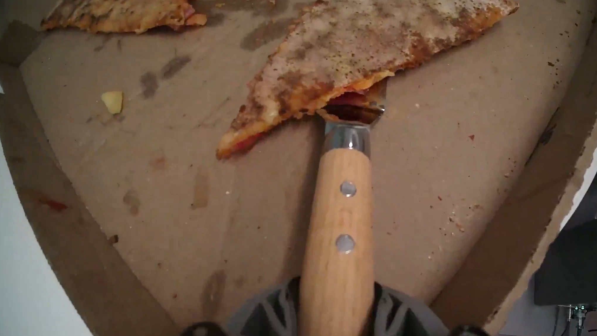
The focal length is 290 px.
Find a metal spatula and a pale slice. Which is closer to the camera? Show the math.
Metal spatula: at (338, 233), depth ≈ 10.9 cm
Pale slice: at (374, 20), depth ≈ 16.4 cm
Compare the depths: 10.9 < 16.4
Answer: metal spatula
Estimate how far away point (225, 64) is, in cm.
17.8
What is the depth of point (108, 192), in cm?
15.1
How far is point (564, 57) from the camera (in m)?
0.174
